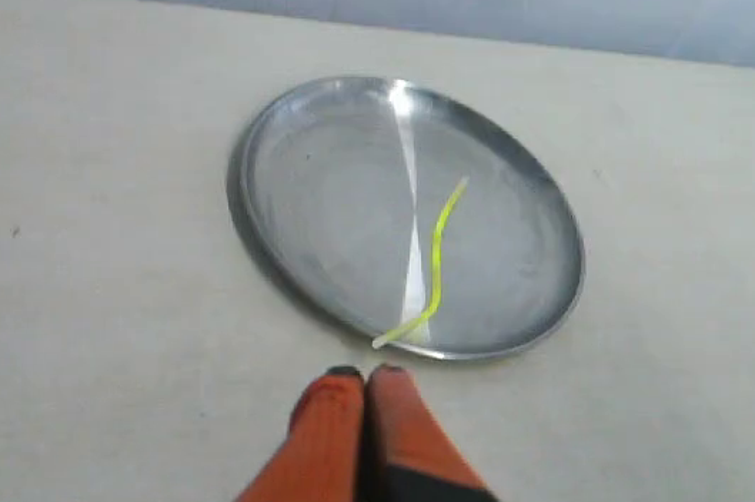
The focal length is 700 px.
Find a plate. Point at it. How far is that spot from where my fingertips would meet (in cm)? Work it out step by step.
Where the fingertips would meet: pixel (371, 416), depth ≈ 12.0 cm
Plate: pixel (350, 164), depth ≈ 51.4 cm
Forward = object depth - fingertip depth = 51.4 - 12.0 = 39.4 cm
Right of the fingertips ≈ -1.0 cm
Down from the fingertips ≈ -7.9 cm
Distance = √(forward² + right² + down²) = √(39.4² + (-1.0)² + (-7.9)²) = 40.2 cm
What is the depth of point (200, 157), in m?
0.474
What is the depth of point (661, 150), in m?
0.664
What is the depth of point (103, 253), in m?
0.404
